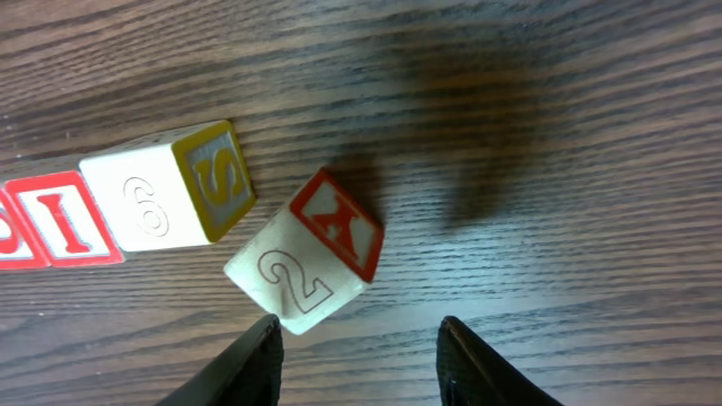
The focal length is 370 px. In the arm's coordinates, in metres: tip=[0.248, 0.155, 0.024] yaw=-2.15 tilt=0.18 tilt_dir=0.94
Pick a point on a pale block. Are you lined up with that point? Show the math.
Pale block: pixel (169, 181)
Where the gripper would land: (375, 263)
Gap right in the image ≈ -0.050 m
Gap up in the image ≈ 0.038 m
Image right, in the arm's axes = (cos(yaw), sin(yaw)) = (cos(-2.15), sin(-2.15)) = (-0.547, -0.837)
Image up, in the arm's axes = (-sin(yaw), cos(yaw)) = (0.837, -0.547)
Move = gap right × image right + gap up × image up = -0.050 × (-0.547, -0.837) + 0.038 × (0.837, -0.547) = (0.059, 0.021) m
Goal = tip + move = (0.248, 0.155) + (0.059, 0.021) = (0.307, 0.176) m
Distance to move = √(0.059² + 0.021²) = 0.063 m
Lined up (within 0.02 m)? 0.063 ≥ 0.02, so no
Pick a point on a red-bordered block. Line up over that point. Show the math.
Red-bordered block: pixel (53, 202)
Where the gripper would land: (375, 263)
Gap right in the image ≈ -0.089 m
Gap up in the image ≈ 0.029 m
Image right, in the arm's axes = (cos(yaw), sin(yaw)) = (cos(-2.15), sin(-2.15)) = (-0.547, -0.837)
Image up, in the arm's axes = (-sin(yaw), cos(yaw)) = (0.837, -0.547)
Move = gap right × image right + gap up × image up = -0.089 × (-0.547, -0.837) + 0.029 × (0.837, -0.547) = (0.073, 0.059) m
Goal = tip + move = (0.248, 0.155) + (0.073, 0.059) = (0.321, 0.214) m
Distance to move = √(0.073² + 0.059²) = 0.094 m
Lined up before the move (within 0.02 m)? 0.094 ≥ 0.02, so no
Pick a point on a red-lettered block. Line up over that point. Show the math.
Red-lettered block: pixel (20, 252)
Where the gripper would land: (375, 263)
Gap right in the image ≈ -0.110 m
Gap up in the image ≈ 0.009 m
Image right, in the arm's axes = (cos(yaw), sin(yaw)) = (cos(-2.15), sin(-2.15)) = (-0.547, -0.837)
Image up, in the arm's axes = (-sin(yaw), cos(yaw)) = (0.837, -0.547)
Move = gap right × image right + gap up × image up = -0.110 × (-0.547, -0.837) + 0.009 × (0.837, -0.547) = (0.068, 0.087) m
Goal = tip + move = (0.248, 0.155) + (0.068, 0.087) = (0.316, 0.242) m
Distance to move = √(0.068² + 0.087²) = 0.110 m
Lined up before the move (within 0.02 m)? 0.110 ≥ 0.02, so no
